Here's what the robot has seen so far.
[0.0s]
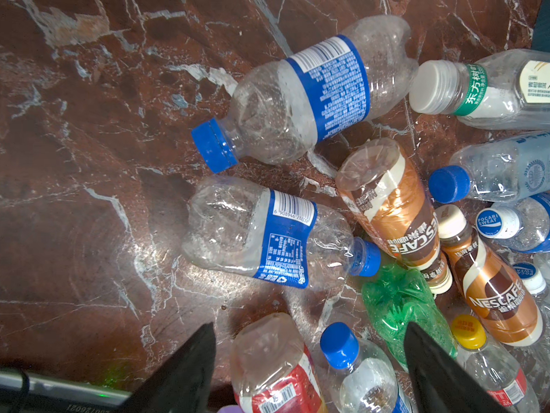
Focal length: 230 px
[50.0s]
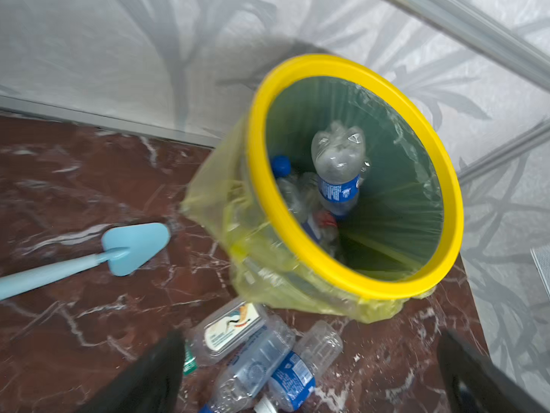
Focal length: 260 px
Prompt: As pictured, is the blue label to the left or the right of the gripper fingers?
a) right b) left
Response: b

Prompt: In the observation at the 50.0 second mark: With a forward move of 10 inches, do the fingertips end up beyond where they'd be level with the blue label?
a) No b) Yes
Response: b

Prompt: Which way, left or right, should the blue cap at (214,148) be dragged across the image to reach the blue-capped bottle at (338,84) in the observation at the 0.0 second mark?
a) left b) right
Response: b

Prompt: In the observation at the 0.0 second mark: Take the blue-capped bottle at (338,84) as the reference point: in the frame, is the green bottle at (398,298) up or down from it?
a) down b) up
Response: a

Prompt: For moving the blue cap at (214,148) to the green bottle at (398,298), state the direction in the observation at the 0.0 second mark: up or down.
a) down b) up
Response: a

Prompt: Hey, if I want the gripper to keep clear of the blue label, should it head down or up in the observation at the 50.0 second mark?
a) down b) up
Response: b

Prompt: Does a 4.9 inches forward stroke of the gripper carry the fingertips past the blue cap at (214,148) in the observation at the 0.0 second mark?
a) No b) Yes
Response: b

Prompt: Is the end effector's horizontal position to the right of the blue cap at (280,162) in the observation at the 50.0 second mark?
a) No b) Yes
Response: b

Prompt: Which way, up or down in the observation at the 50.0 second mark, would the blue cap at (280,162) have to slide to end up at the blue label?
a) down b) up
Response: a

